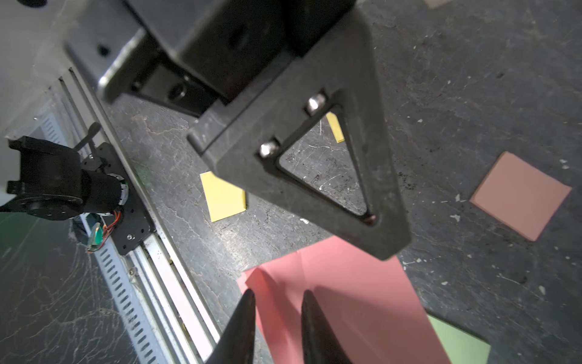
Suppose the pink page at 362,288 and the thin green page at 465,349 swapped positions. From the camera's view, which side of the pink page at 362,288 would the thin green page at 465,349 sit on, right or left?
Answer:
left
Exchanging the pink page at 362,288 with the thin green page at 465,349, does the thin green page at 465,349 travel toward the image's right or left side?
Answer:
left
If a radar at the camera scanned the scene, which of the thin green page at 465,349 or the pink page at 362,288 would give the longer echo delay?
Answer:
the thin green page
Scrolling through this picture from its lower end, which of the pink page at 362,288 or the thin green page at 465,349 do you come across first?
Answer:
the thin green page
